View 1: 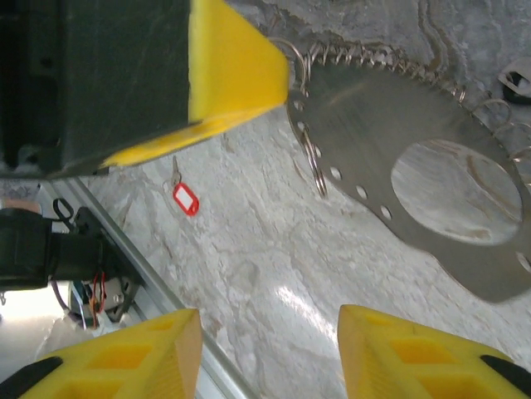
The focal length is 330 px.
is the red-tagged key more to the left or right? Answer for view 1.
Left.
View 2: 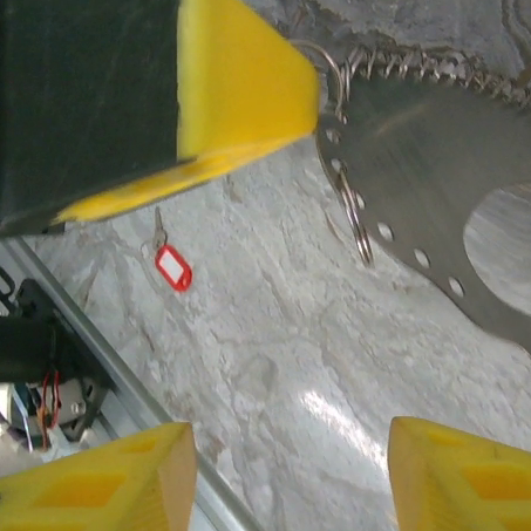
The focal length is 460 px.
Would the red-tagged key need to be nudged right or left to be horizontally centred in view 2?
Right.
